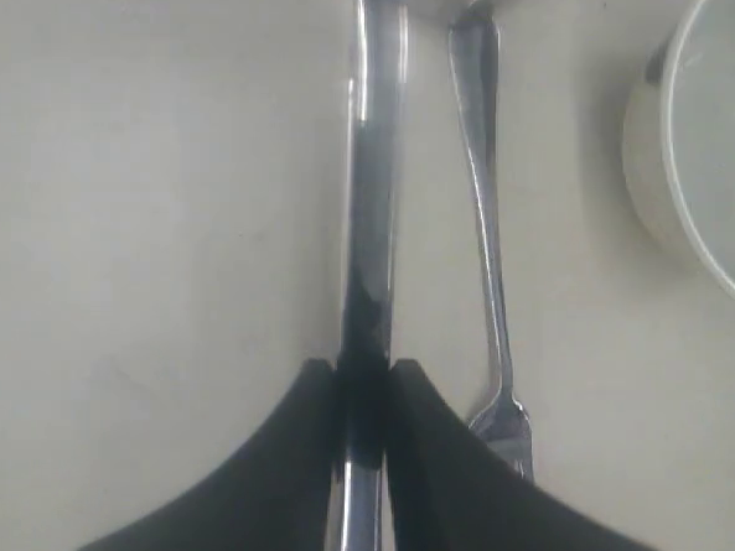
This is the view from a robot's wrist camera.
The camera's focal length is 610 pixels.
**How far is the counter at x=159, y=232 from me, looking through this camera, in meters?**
0.190

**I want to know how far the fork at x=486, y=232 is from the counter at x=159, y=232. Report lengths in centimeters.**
11.2

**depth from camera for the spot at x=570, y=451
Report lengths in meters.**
0.228

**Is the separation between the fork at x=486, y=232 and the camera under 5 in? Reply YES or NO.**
NO

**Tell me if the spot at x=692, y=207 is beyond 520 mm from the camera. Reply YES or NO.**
NO

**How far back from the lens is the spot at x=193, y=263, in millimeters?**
193

